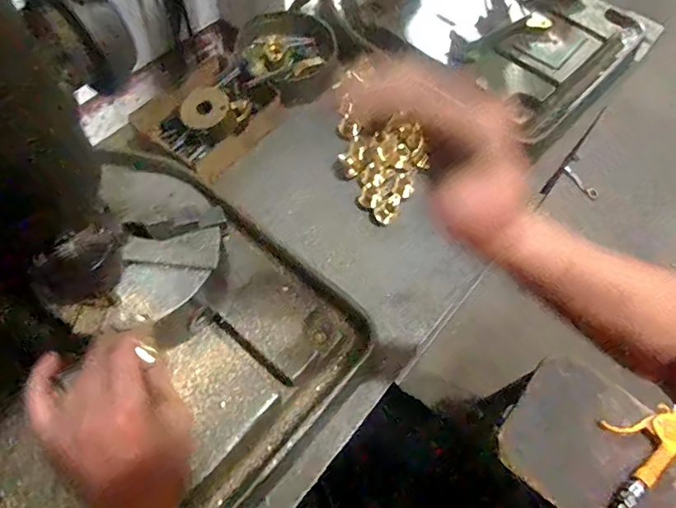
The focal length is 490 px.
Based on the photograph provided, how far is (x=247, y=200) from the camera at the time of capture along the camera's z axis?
67.4cm

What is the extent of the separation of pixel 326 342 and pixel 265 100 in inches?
14.72

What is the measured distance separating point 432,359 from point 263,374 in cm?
85.6

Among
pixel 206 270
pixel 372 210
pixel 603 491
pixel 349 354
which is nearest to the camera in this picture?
pixel 206 270

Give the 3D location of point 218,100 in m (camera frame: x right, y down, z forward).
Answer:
(-0.164, -0.210, 0.670)

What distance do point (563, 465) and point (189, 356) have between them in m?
0.586

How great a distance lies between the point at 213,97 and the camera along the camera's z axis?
0.667 metres

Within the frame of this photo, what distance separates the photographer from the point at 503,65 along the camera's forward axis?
68.9 cm

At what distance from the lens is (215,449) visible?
1.392 ft

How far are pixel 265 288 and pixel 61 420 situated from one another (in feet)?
0.765

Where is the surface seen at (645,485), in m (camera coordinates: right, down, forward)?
(0.441, 0.331, 0.702)

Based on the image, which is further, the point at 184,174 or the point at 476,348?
the point at 476,348

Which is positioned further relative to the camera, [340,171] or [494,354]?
[494,354]

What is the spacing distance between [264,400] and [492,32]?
57.1 cm

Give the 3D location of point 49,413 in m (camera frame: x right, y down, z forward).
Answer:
(-0.179, 0.099, 0.304)

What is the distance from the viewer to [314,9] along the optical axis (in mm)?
836

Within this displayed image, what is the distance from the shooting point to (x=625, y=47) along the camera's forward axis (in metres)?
0.780

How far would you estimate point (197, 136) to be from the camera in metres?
0.657

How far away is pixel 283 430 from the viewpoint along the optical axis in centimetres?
47.0

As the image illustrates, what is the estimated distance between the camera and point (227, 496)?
1.427ft

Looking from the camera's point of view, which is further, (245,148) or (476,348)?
(476,348)

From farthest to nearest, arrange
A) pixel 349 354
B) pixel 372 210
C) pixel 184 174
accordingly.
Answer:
1. pixel 372 210
2. pixel 184 174
3. pixel 349 354

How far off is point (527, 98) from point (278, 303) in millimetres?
446
